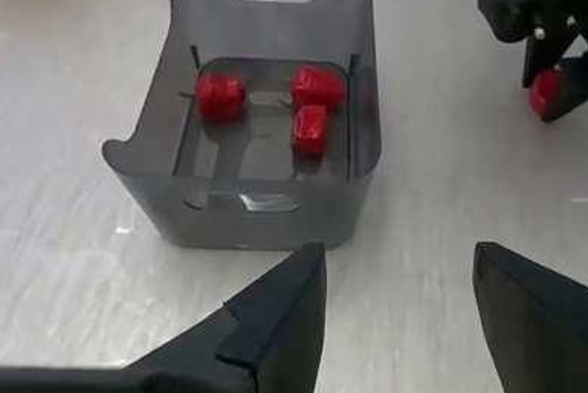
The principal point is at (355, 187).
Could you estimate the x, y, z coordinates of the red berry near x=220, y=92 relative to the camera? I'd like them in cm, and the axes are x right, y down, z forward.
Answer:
[-9.4, -6.6, 34.4]
